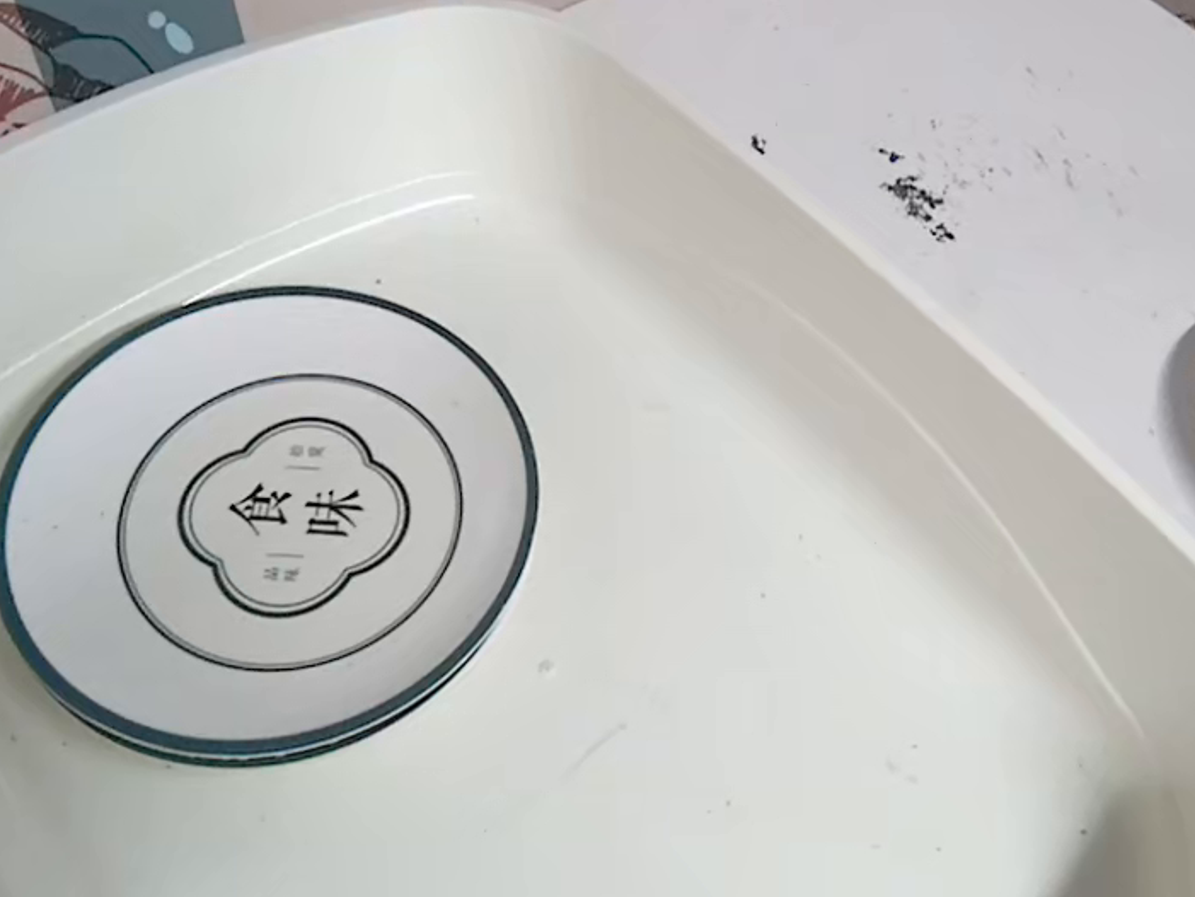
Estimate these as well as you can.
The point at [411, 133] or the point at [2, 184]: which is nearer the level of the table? point at [411, 133]
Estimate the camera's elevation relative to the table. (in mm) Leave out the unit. 385
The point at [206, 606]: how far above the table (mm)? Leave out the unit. 22
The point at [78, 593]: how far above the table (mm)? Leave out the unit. 26
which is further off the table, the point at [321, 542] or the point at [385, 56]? point at [385, 56]
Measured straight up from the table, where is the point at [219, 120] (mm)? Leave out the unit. 75
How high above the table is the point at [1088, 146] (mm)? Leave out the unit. 0
